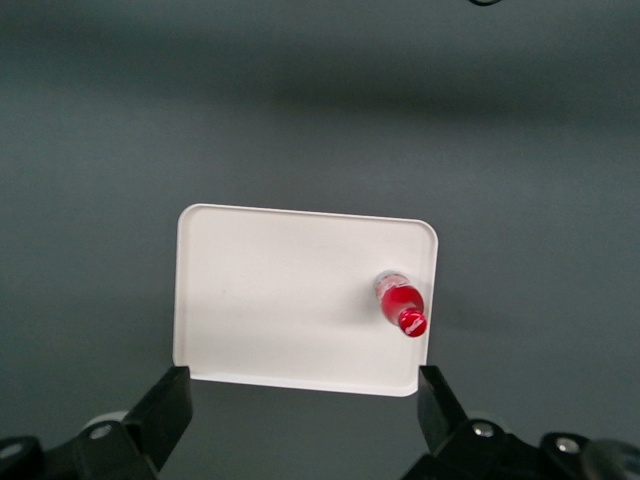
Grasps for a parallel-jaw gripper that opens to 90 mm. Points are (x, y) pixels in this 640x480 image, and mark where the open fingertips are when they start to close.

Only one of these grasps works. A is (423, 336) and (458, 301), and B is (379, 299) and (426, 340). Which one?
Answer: B

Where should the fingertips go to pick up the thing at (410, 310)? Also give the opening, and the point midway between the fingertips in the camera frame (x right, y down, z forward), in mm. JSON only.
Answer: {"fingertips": [[385, 324], [426, 295]], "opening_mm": 57, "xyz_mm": [93, 79, 437]}

